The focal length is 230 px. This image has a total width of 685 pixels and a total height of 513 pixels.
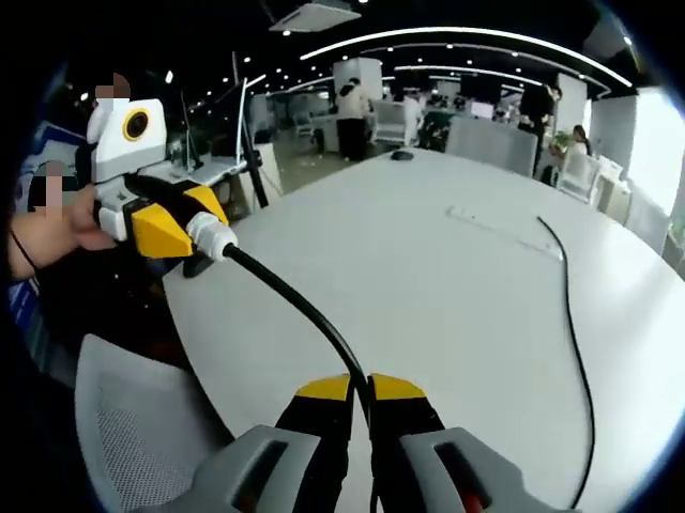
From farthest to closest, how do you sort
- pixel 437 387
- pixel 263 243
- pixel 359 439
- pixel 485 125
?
pixel 485 125
pixel 263 243
pixel 437 387
pixel 359 439

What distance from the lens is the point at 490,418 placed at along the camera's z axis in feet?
0.558

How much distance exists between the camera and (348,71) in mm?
3782

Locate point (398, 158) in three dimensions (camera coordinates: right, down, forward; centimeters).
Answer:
(19.0, -44.0, 84.8)

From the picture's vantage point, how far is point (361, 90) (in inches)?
107.68

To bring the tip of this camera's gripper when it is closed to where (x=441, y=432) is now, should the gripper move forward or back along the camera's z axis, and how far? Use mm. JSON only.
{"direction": "back", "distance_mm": 74}

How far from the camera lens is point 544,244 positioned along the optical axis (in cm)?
37.8

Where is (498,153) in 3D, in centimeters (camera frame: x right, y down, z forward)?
(67.0, -51.6, 79.1)

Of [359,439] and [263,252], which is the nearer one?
[359,439]

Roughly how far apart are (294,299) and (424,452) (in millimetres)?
85

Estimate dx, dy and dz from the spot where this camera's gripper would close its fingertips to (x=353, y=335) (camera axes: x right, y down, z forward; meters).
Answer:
(-0.003, 0.029, 0.158)

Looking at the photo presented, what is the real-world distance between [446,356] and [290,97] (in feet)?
19.218

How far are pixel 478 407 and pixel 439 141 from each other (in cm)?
270.6

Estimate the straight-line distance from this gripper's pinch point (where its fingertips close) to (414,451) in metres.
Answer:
0.083

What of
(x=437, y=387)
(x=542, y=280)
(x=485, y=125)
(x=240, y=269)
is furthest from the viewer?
(x=485, y=125)

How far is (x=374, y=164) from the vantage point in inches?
32.97

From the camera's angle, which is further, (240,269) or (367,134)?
(367,134)

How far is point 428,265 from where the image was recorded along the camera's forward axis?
1.204 feet

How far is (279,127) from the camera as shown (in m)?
4.424

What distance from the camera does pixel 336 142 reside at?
3694mm

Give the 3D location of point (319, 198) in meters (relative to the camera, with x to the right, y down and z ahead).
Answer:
(-0.094, -0.190, 0.616)

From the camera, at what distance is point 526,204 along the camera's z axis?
0.526 metres

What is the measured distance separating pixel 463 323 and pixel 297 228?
0.394m

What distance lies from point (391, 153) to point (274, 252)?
802 mm

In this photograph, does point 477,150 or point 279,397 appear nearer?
point 279,397

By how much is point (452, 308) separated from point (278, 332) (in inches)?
9.68

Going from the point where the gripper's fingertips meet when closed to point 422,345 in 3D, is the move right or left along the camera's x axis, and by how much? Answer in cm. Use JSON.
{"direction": "right", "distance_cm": 8.2}
